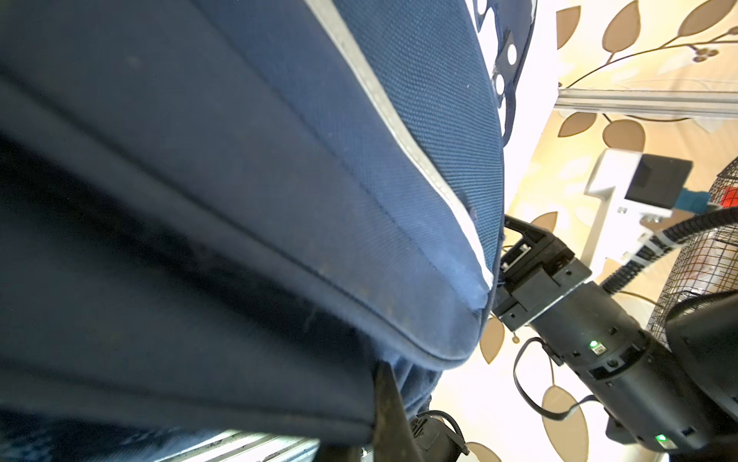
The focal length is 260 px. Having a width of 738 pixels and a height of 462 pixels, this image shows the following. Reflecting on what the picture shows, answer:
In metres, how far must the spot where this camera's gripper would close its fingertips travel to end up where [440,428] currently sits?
0.41

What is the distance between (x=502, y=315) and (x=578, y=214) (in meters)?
0.59

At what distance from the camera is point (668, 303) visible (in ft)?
1.41

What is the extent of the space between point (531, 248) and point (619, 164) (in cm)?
8.1

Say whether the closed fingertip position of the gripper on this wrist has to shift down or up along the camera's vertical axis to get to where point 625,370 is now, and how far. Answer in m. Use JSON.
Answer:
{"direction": "down", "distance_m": 0.039}

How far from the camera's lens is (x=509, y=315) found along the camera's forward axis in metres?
0.20

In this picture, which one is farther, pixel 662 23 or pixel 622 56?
pixel 622 56

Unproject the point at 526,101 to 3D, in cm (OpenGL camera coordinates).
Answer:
(31.2, 24.0, -50.8)

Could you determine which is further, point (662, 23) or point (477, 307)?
point (662, 23)

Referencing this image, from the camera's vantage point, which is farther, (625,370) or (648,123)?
(648,123)

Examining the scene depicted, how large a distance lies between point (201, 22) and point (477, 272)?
0.13m

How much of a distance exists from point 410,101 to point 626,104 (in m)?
0.81

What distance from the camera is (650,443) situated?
0.573ft

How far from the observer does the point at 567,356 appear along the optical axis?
0.20 m

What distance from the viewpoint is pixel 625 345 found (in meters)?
0.18

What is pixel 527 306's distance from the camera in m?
0.19

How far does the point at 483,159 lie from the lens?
0.12m

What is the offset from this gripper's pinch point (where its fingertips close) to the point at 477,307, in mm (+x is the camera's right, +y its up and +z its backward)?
(58, 14, -41)

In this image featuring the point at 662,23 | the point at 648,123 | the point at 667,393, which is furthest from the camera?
the point at 648,123

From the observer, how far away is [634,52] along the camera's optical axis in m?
0.51

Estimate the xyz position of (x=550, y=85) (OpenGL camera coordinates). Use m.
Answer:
(0.409, 0.307, -0.579)

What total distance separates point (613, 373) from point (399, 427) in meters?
0.21

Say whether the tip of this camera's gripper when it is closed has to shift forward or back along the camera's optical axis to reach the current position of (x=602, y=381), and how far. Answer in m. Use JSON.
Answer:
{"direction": "forward", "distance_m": 0.092}

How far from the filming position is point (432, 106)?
8.5 cm

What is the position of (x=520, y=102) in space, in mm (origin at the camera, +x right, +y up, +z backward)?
(287, 226, -485)

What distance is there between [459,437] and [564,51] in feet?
2.46

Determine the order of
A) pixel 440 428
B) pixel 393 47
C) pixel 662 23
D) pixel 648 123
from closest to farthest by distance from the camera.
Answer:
1. pixel 393 47
2. pixel 440 428
3. pixel 662 23
4. pixel 648 123
